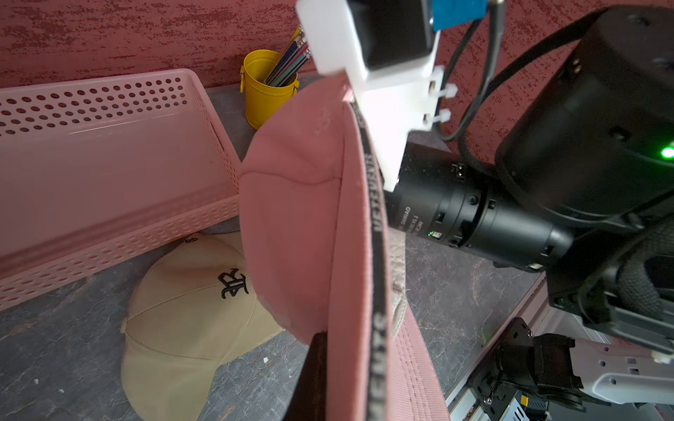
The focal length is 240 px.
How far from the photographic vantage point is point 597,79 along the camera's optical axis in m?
0.085

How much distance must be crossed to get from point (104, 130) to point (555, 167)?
0.588 meters

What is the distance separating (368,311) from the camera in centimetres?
5.3

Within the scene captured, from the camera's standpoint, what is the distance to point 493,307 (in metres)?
0.513

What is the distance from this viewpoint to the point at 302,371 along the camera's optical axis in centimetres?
6.7

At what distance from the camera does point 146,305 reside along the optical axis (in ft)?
0.855

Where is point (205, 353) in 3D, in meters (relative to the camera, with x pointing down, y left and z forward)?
(0.161, 0.153, 0.281)

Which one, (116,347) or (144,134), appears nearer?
(116,347)

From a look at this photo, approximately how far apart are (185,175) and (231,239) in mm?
143

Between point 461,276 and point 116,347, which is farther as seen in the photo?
point 461,276

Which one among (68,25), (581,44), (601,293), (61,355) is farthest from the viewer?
(68,25)

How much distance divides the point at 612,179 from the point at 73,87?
576 mm

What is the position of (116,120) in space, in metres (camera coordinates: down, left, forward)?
(-0.145, 0.381, 0.412)

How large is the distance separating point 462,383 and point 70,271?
62.1cm

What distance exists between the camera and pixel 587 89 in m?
0.088

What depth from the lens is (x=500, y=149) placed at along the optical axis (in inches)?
5.13

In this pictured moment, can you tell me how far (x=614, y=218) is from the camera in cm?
10.5
